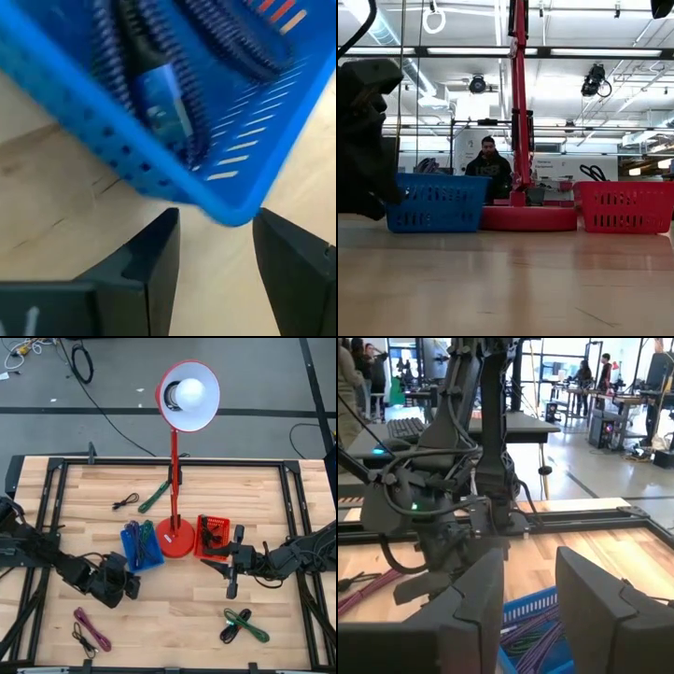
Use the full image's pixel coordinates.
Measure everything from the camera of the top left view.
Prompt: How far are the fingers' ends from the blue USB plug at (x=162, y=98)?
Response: roughly 1.9 in

